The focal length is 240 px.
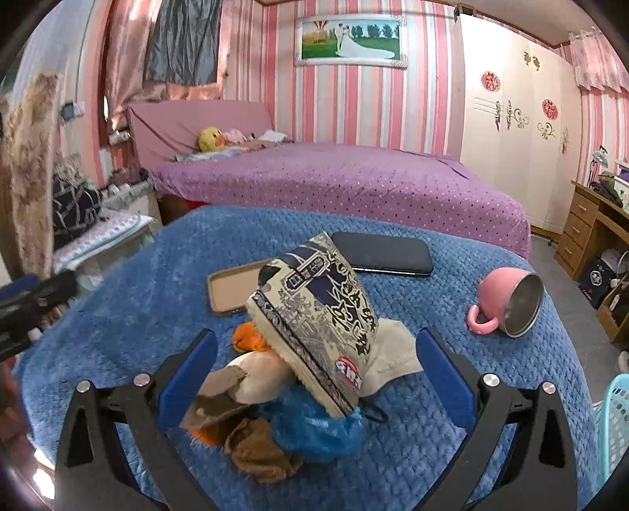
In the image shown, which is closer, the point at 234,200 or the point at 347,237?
the point at 347,237

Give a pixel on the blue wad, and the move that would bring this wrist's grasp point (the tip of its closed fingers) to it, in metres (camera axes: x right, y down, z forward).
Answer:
(315, 429), offset (-0.001, 0.063, -0.012)

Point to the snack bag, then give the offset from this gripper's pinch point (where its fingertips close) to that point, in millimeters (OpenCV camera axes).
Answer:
(319, 315), offset (1, -2, 15)

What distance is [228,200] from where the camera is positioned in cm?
111.9

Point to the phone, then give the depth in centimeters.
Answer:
(383,254), 34.0 centimeters

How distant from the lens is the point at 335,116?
2.50 metres

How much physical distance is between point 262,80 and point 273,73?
0.605 feet

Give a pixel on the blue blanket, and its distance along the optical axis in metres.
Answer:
[157, 299], 0.264 metres

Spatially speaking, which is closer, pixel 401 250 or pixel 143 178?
pixel 401 250

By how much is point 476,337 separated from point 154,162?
1830mm

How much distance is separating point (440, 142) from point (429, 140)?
143mm

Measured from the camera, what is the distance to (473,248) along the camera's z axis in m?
0.36

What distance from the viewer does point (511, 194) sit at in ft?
5.73

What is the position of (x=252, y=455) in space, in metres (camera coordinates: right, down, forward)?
(-0.040, 0.125, 0.113)

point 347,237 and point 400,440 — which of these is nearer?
point 400,440

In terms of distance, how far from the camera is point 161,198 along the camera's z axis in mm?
1267

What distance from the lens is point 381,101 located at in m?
2.25

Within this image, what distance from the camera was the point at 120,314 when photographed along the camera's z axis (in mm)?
234

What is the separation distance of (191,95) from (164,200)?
3.408 ft

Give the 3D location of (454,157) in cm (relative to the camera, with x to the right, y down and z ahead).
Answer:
(139.7, -101.5, 200.1)

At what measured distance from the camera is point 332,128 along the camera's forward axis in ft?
8.49
